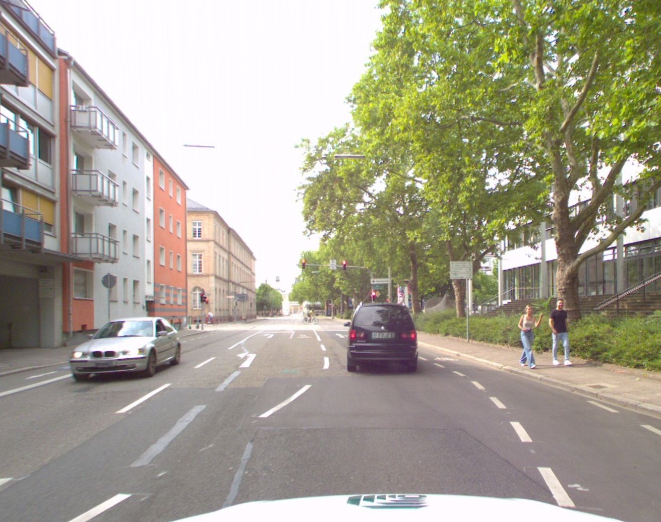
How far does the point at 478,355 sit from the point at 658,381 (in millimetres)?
6526

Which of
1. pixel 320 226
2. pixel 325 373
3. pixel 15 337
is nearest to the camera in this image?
pixel 325 373

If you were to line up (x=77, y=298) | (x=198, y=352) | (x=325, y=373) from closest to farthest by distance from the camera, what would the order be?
(x=325, y=373)
(x=198, y=352)
(x=77, y=298)

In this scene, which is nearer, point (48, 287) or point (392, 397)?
point (392, 397)

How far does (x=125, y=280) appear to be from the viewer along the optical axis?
2961 cm

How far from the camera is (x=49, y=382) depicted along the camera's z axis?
11.9 m

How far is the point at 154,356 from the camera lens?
1221 centimetres

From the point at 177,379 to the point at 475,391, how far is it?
6.62 m

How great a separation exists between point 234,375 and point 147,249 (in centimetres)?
2553

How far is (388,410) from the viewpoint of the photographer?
7213 mm

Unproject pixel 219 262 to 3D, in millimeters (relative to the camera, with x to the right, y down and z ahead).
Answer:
(-14230, 364, 66742)

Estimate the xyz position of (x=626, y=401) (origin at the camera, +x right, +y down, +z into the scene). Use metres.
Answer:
(4.99, 2.31, 7.53)

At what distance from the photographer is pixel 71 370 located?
47.6ft

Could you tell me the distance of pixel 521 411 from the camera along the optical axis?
22.9 feet

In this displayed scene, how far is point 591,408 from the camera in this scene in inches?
279

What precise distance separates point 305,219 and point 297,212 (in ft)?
2.76

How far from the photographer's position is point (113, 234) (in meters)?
28.2

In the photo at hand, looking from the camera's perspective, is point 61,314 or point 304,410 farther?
point 61,314

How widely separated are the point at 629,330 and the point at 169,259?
33620 millimetres

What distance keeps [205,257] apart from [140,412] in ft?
181

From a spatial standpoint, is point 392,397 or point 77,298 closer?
point 392,397

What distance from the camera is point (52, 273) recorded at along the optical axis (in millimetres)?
21492

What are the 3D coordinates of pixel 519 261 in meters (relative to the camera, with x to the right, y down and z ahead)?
(18.01, 0.07, 44.74)
